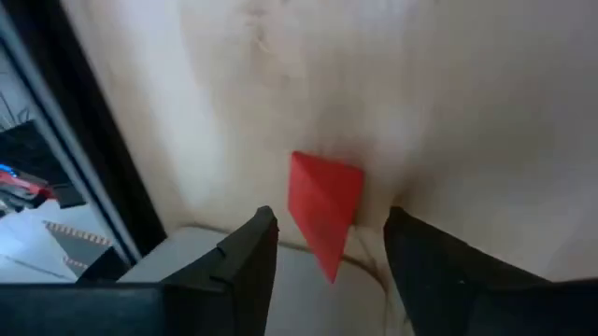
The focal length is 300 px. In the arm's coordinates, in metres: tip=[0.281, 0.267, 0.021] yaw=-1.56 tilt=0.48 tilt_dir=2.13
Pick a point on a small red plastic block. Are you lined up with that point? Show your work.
Small red plastic block: pixel (324, 212)
Spot straight below the gripper: (329, 223)
Error right in the picture ≈ -0.002 m
Error up in the picture ≈ 0.006 m
Picture right, in the arm's axes = (cos(yaw), sin(yaw)) = (cos(-1.56), sin(-1.56)) = (0.011, -1.000)
Picture up, in the arm's axes = (-sin(yaw), cos(yaw)) = (1.000, 0.011)
Move = error right · picture right + error up · picture up = -0.002 · (0.011, -1.000) + 0.006 · (1.000, 0.011) = (0.006, 0.002) m
Goal = tip + move = (0.281, 0.267) + (0.006, 0.002) = (0.287, 0.269) m
Length of the move = √(0.006² + 0.002²) = 0.006 m
Lined up (within 0.02 m)? 0.006 < 0.02, so yes
